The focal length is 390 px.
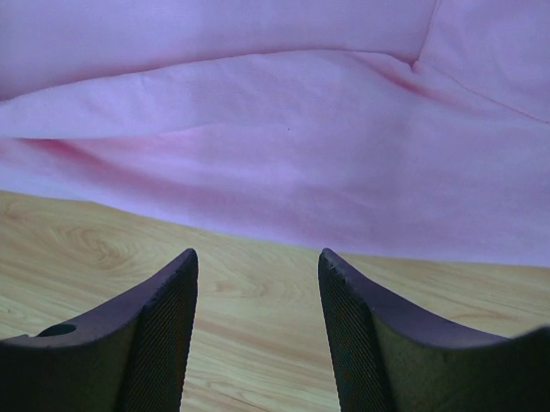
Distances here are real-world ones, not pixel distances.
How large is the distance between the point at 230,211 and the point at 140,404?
0.15 metres

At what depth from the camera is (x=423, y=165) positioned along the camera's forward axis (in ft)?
0.61

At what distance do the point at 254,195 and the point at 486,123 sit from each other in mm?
117

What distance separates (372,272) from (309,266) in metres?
0.04

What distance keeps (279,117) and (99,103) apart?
105mm

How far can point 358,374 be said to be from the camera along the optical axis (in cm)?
9.1

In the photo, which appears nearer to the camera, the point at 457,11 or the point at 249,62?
the point at 457,11

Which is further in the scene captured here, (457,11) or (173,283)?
(457,11)

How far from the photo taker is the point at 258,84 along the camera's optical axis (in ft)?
0.64

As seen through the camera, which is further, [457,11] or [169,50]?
[169,50]

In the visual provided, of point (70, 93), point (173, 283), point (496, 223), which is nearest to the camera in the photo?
point (173, 283)

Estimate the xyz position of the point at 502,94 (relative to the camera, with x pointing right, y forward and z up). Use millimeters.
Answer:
(97, 168, 48)

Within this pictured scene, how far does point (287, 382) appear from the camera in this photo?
0.26 meters

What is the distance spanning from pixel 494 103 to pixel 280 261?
13.1 cm

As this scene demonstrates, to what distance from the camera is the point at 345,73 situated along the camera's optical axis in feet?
0.60

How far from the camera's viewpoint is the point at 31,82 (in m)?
0.23

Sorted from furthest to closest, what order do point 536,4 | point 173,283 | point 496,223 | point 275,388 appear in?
point 275,388
point 496,223
point 536,4
point 173,283

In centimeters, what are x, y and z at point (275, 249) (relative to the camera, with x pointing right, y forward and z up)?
(0.0, 22.3, -2.5)

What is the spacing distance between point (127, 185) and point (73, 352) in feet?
0.65

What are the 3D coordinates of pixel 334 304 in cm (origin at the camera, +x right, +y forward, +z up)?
(1.8, 12.0, -3.0)

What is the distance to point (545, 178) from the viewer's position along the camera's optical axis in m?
0.17

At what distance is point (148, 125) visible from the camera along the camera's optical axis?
0.22 meters

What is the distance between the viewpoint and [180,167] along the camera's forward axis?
22.1 centimetres
